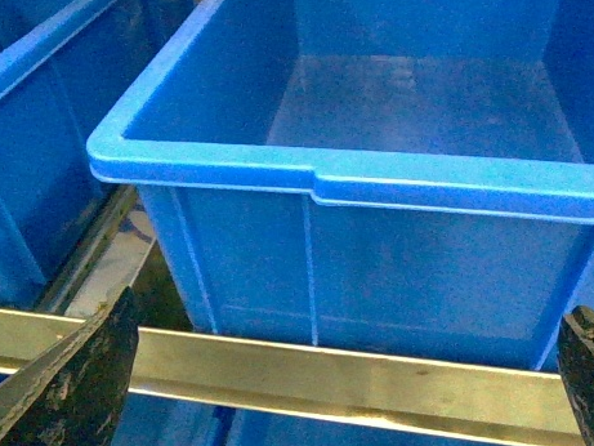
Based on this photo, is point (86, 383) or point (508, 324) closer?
point (86, 383)

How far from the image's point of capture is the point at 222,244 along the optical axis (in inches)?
11.02

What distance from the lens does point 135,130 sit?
0.886 feet

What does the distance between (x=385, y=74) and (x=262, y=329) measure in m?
0.424

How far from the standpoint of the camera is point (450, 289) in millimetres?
274

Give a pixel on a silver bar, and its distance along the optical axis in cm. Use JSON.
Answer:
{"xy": [317, 373], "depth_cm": 32.9}

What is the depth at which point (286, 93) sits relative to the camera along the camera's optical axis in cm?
61.4

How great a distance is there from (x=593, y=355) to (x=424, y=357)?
0.255 meters

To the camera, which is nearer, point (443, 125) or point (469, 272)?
point (469, 272)

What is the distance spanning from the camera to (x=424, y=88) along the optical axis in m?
0.612

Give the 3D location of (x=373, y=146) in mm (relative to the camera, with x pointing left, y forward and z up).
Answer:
(-80, 533, 80)

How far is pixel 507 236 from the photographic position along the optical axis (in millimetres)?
235

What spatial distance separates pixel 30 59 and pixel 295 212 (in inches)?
9.12

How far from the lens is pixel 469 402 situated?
12.60 inches

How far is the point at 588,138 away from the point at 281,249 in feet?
1.212

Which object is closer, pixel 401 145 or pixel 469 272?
pixel 469 272

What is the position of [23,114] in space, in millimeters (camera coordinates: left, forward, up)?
(192, 358, 77)

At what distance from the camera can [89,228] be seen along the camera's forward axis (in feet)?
1.471
